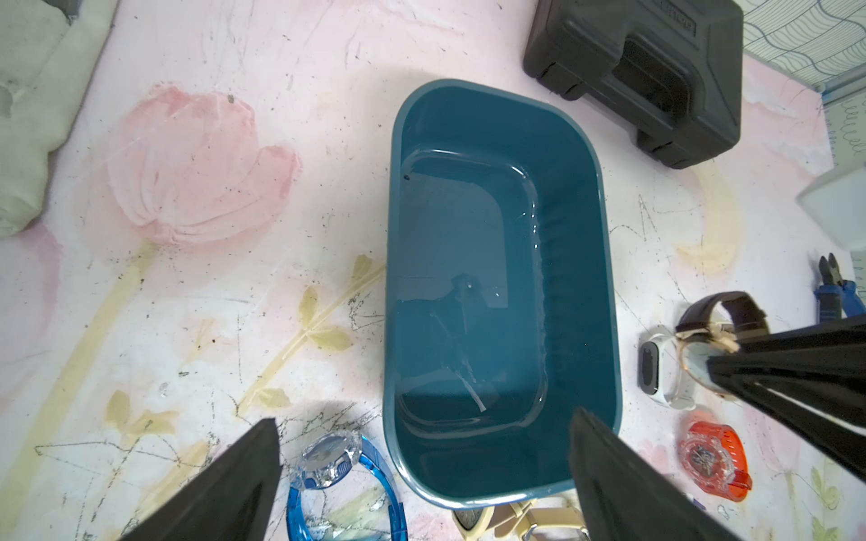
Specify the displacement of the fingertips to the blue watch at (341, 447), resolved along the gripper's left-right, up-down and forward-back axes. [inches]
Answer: 2.0 left, then 3.4 down, then 2.1 forward
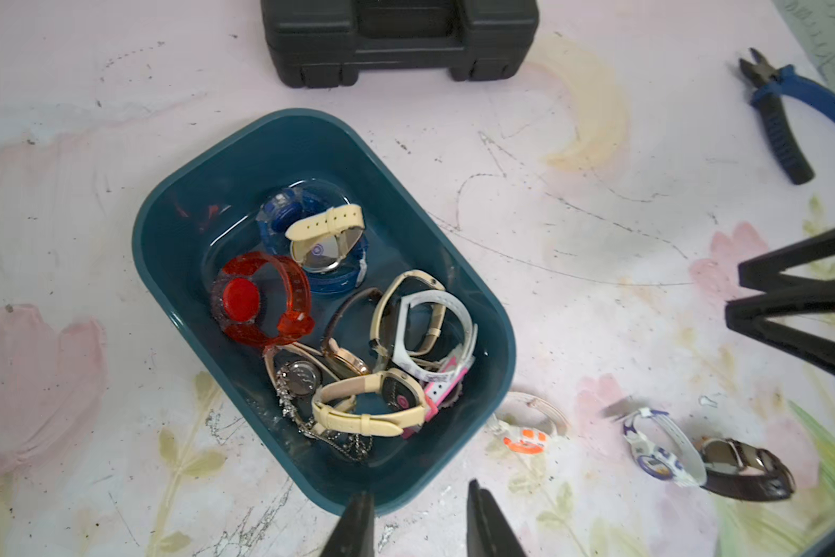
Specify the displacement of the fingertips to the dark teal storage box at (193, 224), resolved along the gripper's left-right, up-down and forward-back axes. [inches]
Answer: 6.6 left, then 0.9 up, then 7.8 forward
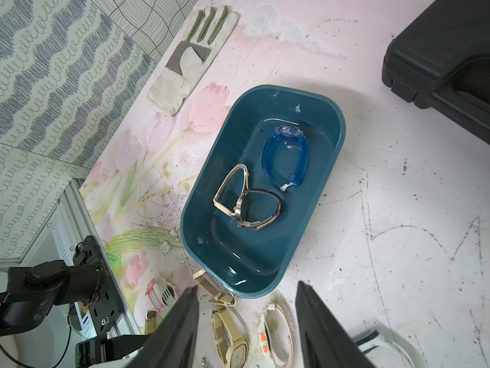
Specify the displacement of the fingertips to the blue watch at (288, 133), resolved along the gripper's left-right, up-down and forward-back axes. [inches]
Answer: 2.3 right, then 0.5 up, then 8.8 forward
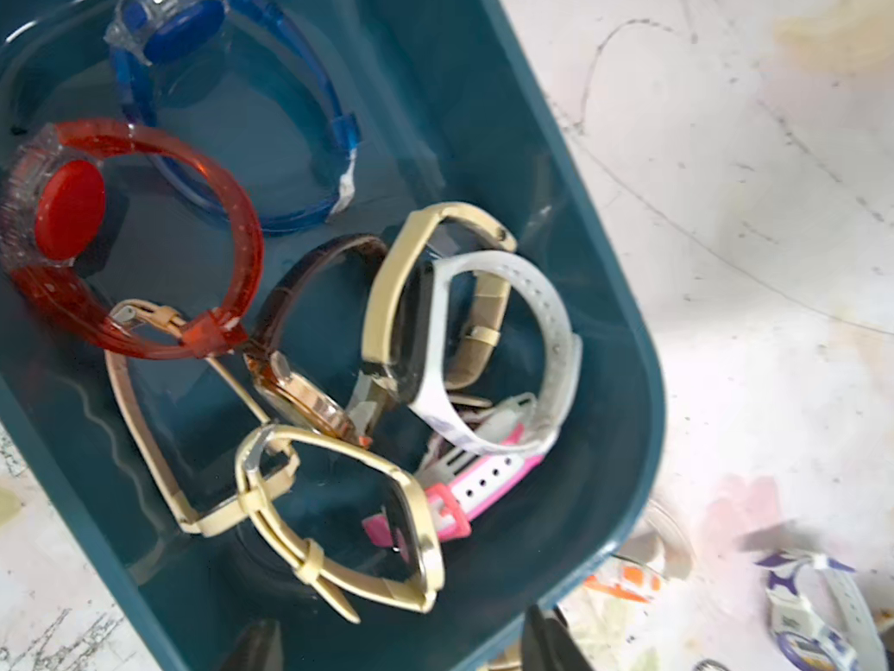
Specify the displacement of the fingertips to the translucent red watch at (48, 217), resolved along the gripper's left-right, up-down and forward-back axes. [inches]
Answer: 3.9 left, then 1.6 up, then 3.8 forward
